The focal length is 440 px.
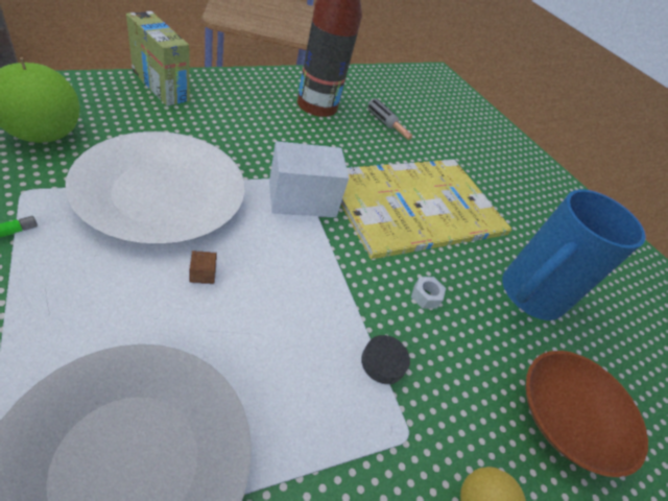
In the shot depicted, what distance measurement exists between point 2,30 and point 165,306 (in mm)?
2138

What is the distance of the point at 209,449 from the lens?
0.273 meters

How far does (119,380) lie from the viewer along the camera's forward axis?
0.286 meters

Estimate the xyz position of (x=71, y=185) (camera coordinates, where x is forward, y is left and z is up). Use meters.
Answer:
(0.376, 0.225, 0.056)

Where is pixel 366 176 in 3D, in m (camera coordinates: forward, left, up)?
(0.497, -0.037, 0.083)

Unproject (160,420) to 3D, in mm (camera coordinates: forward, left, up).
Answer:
(282, 111, -109)

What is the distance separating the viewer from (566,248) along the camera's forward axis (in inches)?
13.95

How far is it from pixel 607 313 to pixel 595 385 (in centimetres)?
11.2

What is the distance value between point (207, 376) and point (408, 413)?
5.93 inches

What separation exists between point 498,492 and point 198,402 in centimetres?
19.6

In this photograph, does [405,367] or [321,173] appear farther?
[321,173]

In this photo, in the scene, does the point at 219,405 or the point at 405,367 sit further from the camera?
the point at 405,367

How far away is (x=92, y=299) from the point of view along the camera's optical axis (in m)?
0.330

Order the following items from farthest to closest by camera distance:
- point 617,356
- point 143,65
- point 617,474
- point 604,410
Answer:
1. point 143,65
2. point 617,356
3. point 604,410
4. point 617,474

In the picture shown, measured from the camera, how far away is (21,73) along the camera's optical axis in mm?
384

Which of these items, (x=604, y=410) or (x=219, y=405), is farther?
(x=604, y=410)

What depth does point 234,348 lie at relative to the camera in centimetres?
33.0

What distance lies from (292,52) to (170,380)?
8.732 ft

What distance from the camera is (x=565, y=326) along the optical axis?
1.403ft

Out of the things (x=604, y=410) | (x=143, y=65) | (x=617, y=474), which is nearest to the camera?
(x=617, y=474)

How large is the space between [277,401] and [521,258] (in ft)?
0.874

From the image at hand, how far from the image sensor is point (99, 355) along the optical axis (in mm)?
287

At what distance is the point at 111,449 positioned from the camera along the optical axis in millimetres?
265
